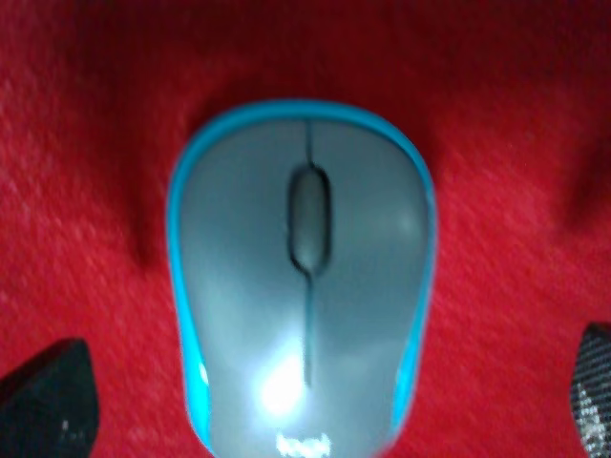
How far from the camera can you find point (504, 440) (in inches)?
7.13

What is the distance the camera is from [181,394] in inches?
6.52

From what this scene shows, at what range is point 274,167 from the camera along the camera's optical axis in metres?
0.117

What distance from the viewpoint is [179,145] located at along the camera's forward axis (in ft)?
0.433

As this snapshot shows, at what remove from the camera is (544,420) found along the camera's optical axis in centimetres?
17.8

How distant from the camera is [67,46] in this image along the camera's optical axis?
12.1cm

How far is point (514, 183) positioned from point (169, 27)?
87mm

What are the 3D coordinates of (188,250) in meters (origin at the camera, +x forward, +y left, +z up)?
(0.122, 0.024, -0.005)

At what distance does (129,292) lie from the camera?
14.9 centimetres

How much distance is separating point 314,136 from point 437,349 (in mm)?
78

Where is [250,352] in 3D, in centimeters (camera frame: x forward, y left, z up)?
(12.3, 1.1, -2.7)

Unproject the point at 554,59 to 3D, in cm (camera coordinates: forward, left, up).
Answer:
(12.8, -5.4, 3.6)

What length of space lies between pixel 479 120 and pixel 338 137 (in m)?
0.037

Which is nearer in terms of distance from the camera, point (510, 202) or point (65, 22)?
point (65, 22)

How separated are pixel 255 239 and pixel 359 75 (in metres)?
0.043

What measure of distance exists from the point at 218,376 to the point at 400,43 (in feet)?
0.268

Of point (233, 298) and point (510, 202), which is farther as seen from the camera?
point (510, 202)

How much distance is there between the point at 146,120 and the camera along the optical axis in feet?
0.424

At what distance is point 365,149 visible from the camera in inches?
4.66

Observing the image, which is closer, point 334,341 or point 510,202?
point 334,341
